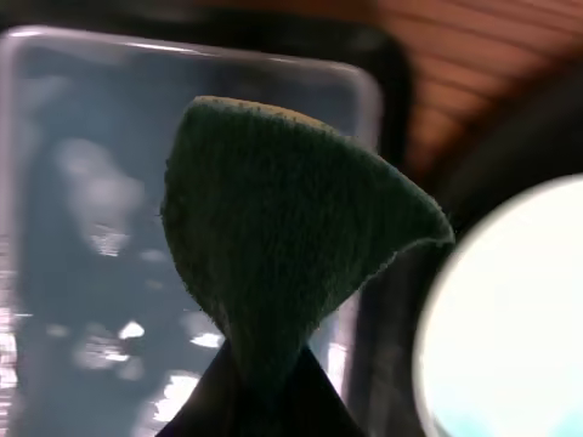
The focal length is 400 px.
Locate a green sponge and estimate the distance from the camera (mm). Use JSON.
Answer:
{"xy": [279, 231], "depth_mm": 86}

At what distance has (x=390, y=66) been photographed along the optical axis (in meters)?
0.20

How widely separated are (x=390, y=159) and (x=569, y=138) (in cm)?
9.6

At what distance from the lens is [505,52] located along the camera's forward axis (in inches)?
8.28

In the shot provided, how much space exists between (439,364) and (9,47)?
0.26m

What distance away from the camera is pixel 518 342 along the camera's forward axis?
228 mm

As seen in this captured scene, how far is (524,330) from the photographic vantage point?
227 millimetres

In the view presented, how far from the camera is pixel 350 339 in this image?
0.21 m

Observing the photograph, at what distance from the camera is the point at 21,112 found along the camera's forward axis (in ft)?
0.56

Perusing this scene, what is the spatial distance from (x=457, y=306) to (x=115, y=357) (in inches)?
7.06

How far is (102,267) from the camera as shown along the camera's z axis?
0.600 ft

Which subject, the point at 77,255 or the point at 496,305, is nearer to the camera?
the point at 77,255

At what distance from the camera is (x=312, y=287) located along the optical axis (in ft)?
0.29

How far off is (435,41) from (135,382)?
22.9 centimetres

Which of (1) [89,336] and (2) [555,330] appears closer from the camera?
(1) [89,336]

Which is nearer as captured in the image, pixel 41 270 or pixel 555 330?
pixel 41 270

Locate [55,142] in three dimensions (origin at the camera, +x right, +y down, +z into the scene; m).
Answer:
(-0.108, -0.035, 0.172)

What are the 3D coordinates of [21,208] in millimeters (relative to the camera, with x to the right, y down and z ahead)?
(-125, -5, 173)
